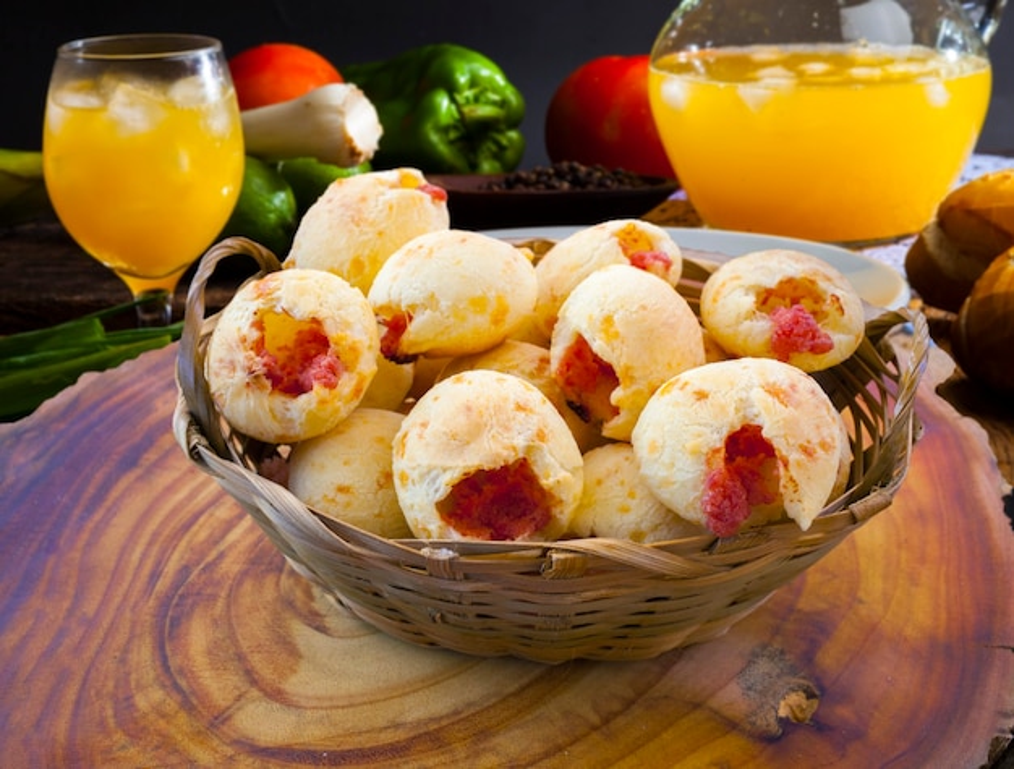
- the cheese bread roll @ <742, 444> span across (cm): 6.4
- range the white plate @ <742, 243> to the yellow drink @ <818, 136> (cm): 6.5
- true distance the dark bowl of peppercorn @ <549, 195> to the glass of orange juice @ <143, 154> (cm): 20.1
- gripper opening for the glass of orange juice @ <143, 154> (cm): 8.7
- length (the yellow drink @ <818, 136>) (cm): 14.6
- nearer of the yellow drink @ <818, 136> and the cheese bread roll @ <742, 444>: cheese bread roll
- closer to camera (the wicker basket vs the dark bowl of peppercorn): wicker basket
